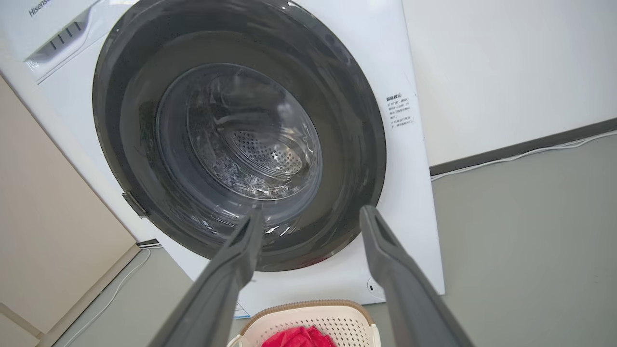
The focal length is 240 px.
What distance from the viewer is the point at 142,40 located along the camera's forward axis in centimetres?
30.2

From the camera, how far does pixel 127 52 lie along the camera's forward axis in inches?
12.31

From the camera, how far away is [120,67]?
326 mm

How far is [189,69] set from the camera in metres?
0.338

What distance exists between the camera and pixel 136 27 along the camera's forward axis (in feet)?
0.954

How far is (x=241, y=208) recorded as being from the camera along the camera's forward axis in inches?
18.48

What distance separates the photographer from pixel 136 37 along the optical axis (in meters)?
0.299
